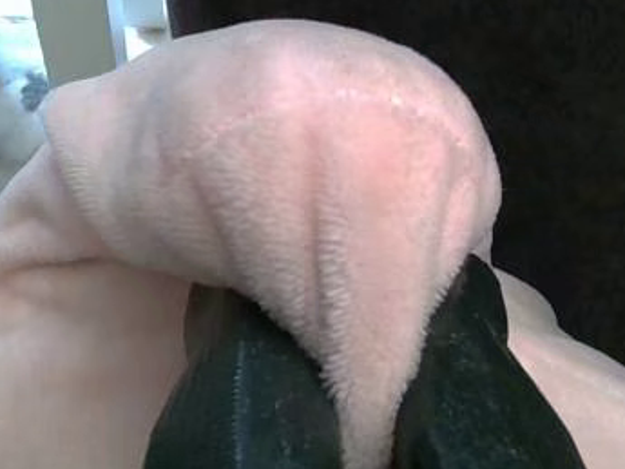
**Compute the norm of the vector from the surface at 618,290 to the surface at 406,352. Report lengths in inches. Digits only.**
6.9

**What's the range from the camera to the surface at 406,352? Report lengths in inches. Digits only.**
2.5

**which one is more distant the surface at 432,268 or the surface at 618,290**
surface at 618,290

